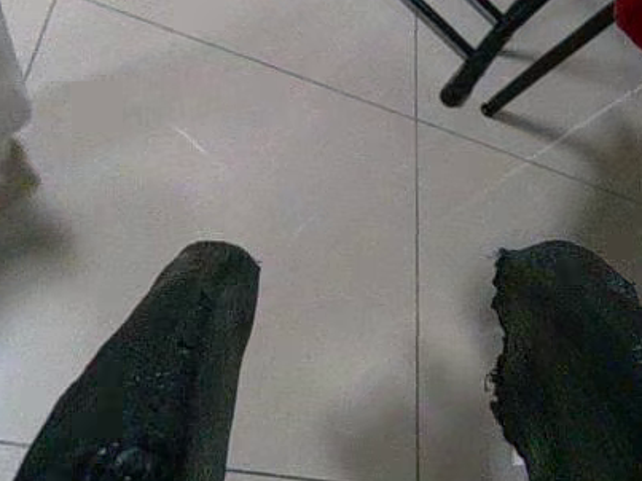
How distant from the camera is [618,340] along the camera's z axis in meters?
0.070

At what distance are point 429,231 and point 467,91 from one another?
0.971 feet

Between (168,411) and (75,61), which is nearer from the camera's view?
(168,411)

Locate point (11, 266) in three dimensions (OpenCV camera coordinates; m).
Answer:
(-0.333, 0.028, 0.692)

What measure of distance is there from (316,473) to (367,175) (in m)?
0.418

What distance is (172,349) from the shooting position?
0.225 feet

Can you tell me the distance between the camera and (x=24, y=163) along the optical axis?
0.737 meters

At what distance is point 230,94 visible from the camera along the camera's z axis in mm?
892

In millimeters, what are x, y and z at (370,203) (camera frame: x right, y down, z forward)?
(74, -54, 933)

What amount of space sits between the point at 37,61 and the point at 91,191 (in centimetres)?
18.9

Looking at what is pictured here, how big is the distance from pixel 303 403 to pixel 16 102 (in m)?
0.469

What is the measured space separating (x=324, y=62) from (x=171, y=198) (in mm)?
351

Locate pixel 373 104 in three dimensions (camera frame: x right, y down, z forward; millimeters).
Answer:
(85, -216, 1005)

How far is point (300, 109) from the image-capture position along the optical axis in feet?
3.071

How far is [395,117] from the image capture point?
1016 millimetres

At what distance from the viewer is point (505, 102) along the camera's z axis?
3.572 ft

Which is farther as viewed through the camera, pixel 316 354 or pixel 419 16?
pixel 419 16

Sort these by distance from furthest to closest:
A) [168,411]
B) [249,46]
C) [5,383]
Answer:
[249,46], [5,383], [168,411]

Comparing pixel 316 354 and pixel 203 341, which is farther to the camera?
pixel 316 354

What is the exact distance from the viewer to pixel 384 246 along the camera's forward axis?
918 millimetres

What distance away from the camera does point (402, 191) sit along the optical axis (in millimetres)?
965

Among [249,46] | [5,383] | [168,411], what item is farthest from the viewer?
[249,46]

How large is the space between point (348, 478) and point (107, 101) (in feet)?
1.838
